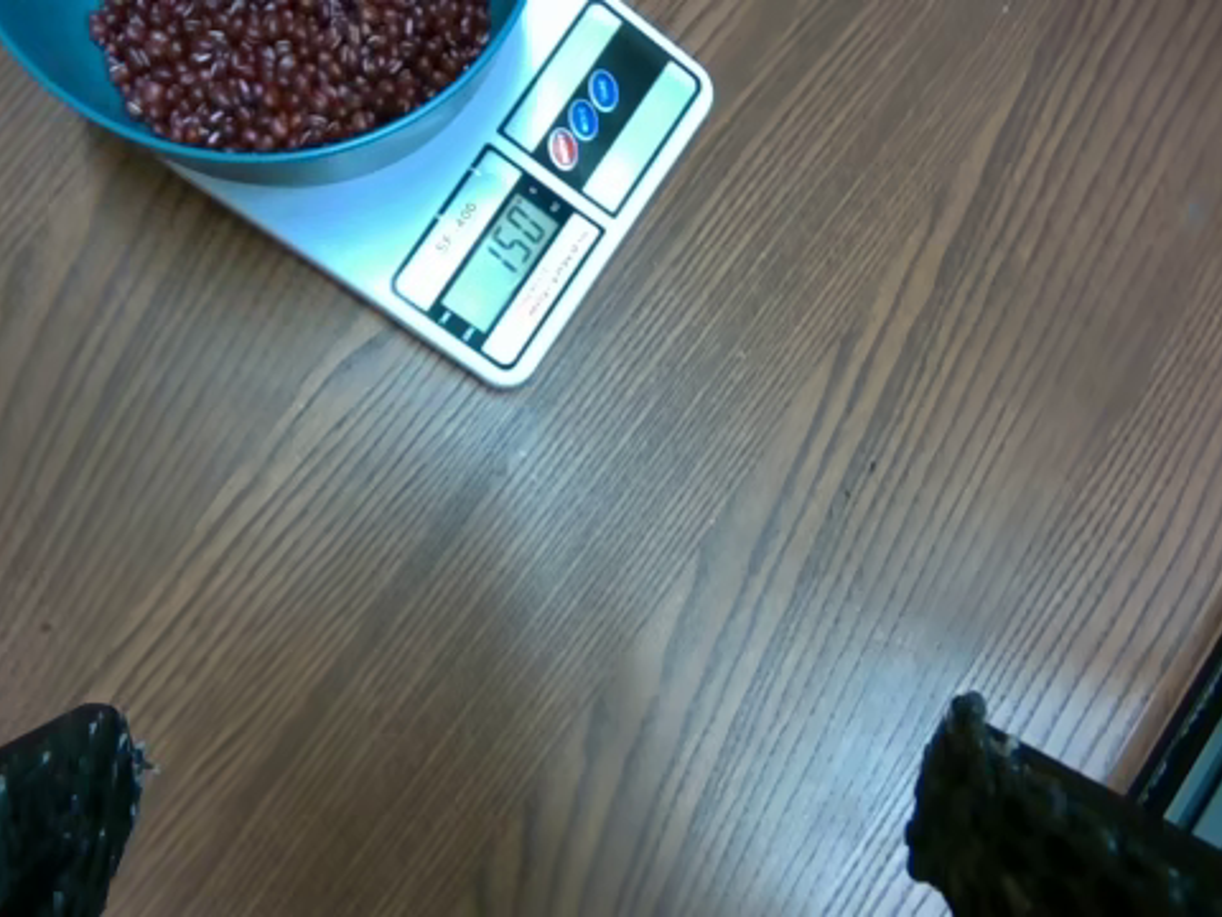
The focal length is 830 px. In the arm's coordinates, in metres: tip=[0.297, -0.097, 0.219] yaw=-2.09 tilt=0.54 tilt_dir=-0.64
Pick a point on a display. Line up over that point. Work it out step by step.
Display: pixel (512, 245)
Spot straight below the gripper: (494, 593)
Offset right in the image ~ 0.005 m
Offset up in the image ~ 0.132 m
Image right, in the arm's axes = (cos(yaw), sin(yaw)) = (cos(-2.09), sin(-2.09)) = (-0.496, -0.868)
Image up, in the arm's axes = (-sin(yaw), cos(yaw)) = (0.868, -0.496)
Move = offset right * image right + offset up * image up = 0.005 * (-0.496, -0.868) + 0.132 * (0.868, -0.496) = (0.112, -0.070) m
New position = tip + move = (0.297, -0.097) + (0.112, -0.070) = (0.409, -0.167) m
Distance to move = sqrt(0.112**2 + (-0.070)**2) = 0.132 m
Already lined up (within 0.02 m)? 0.132 >= 0.02, so no
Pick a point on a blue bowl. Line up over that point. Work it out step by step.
Blue bowl: pixel (365, 154)
Spot straight below the gripper: (494, 593)
Offset right in the image ~ -0.042 m
Offset up in the image ~ 0.138 m
Image right, in the arm's axes = (cos(yaw), sin(yaw)) = (cos(-2.09), sin(-2.09)) = (-0.496, -0.868)
Image up, in the arm's axes = (-sin(yaw), cos(yaw)) = (0.868, -0.496)
Move = offset right * image right + offset up * image up = -0.042 * (-0.496, -0.868) + 0.138 * (0.868, -0.496) = (0.141, -0.032) m
New position = tip + move = (0.297, -0.097) + (0.141, -0.032) = (0.438, -0.129) m
Distance to move = sqrt(0.141**2 + (-0.032)**2) = 0.145 m
Already lined up (within 0.02 m)? 0.145 >= 0.02, so no
